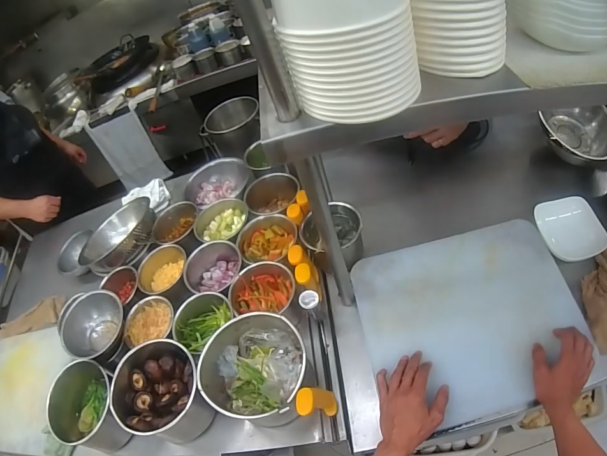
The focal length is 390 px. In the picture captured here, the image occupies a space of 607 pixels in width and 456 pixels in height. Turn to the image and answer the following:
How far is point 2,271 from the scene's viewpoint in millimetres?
1509

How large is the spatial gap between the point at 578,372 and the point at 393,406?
302mm

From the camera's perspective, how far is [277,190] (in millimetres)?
916

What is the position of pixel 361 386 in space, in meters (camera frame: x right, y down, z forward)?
(0.098, 0.262, 0.612)

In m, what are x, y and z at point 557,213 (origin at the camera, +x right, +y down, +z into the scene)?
(0.504, -0.043, 0.662)

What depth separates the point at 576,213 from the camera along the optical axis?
648 millimetres

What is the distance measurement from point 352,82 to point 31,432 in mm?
936

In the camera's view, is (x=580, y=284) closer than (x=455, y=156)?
Yes

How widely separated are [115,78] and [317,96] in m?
1.72

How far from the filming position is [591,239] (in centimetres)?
61.1

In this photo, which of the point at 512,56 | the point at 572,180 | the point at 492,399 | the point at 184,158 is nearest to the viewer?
the point at 512,56

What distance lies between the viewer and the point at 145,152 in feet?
5.95

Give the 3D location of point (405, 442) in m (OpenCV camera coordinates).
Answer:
(0.145, 0.293, 0.470)

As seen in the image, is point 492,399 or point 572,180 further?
point 572,180

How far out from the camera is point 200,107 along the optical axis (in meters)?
1.65

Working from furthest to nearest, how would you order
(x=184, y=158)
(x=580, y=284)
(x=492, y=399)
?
1. (x=184, y=158)
2. (x=580, y=284)
3. (x=492, y=399)

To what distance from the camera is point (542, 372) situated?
0.47 metres

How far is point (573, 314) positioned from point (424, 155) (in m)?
0.51

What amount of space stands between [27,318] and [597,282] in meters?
1.37

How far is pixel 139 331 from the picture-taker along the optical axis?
0.69m

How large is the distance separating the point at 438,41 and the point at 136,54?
1797 mm

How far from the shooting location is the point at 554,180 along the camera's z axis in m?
0.84
